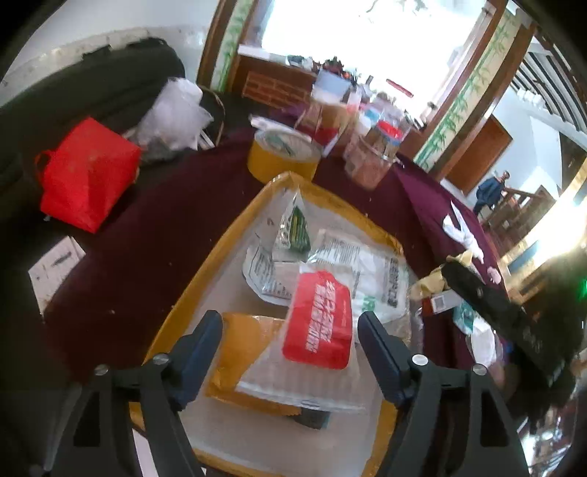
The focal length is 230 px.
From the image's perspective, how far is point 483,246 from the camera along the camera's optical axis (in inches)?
22.37

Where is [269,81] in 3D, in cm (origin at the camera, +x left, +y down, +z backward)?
(11.8, -99.0, -102.7)

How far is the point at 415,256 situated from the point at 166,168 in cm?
81.3

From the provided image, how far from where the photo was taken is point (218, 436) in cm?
11.8

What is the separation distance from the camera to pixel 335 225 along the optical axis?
0.982 feet

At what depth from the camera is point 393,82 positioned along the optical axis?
37.7cm

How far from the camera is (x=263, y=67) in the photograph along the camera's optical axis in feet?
3.182

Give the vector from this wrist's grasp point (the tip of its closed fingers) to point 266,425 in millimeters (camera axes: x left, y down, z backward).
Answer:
(18, 99, -6)

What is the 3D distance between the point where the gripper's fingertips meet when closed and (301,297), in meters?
0.018

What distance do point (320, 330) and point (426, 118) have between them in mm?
1433

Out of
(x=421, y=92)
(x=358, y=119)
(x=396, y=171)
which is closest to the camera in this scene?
(x=358, y=119)

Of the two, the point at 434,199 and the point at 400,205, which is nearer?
the point at 400,205

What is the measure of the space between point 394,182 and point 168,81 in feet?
2.785

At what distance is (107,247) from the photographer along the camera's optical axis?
0.559 ft

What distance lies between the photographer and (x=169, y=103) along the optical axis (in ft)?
1.985

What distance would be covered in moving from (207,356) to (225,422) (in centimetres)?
9.0

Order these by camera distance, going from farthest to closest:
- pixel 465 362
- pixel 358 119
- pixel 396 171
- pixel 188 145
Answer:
pixel 188 145 → pixel 396 171 → pixel 358 119 → pixel 465 362

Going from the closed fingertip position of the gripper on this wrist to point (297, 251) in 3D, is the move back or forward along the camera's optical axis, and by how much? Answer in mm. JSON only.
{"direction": "forward", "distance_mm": 112}

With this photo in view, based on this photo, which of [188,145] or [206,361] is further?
[188,145]

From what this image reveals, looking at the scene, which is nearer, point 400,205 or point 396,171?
point 400,205

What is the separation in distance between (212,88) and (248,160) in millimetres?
1451

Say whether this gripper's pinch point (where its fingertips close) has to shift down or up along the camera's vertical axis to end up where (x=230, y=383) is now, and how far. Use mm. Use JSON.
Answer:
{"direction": "down", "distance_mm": 53}

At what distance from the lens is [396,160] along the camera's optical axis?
0.624m

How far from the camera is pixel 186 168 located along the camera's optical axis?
0.899ft

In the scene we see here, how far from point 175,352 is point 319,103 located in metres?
0.478

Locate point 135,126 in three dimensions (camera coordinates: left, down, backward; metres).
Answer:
(0.701, -0.570, -0.725)

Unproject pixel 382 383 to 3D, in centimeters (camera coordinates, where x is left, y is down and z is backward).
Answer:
(-3.7, 5.3, -7.4)
